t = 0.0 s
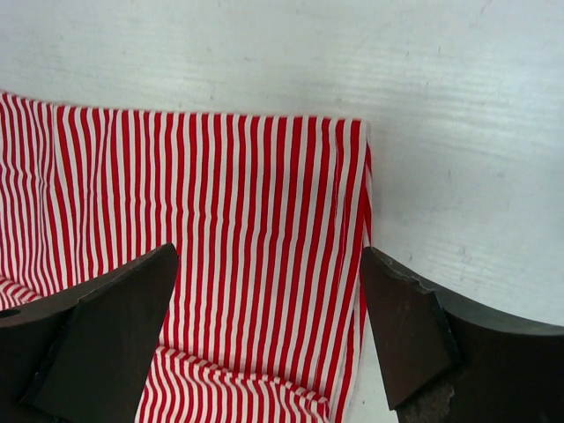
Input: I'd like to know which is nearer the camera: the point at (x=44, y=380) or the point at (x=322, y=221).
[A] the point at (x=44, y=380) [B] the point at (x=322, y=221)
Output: [A]
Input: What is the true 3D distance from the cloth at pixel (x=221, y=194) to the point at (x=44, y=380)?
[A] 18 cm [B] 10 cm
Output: [A]
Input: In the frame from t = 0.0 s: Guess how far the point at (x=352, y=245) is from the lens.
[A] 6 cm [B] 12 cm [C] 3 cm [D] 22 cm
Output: [D]
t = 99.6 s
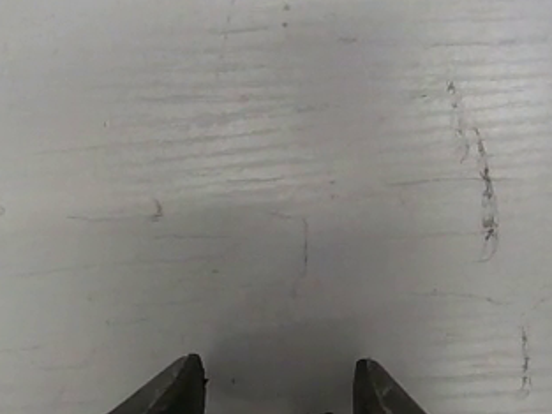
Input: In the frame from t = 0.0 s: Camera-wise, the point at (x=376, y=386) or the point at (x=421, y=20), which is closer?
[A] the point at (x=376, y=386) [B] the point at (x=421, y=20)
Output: [B]
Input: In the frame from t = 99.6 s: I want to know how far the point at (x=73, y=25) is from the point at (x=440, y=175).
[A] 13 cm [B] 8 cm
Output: [B]
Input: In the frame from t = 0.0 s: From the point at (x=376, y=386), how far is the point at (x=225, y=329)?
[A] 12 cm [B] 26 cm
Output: [A]
